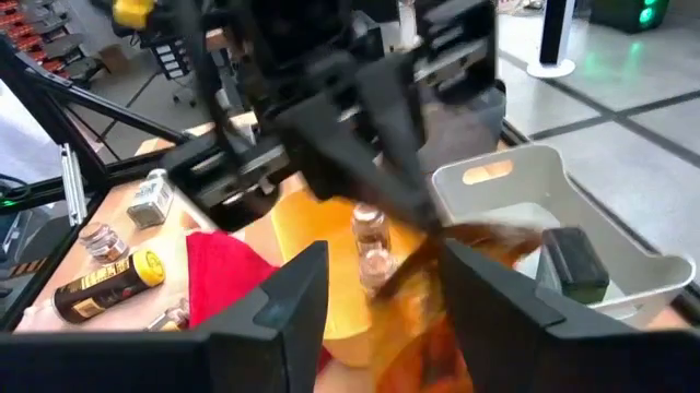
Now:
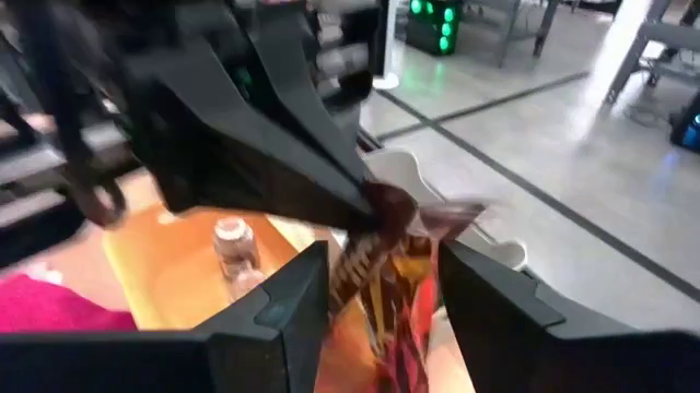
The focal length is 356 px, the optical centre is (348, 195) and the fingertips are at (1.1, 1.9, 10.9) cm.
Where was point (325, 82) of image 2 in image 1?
[441, 79]
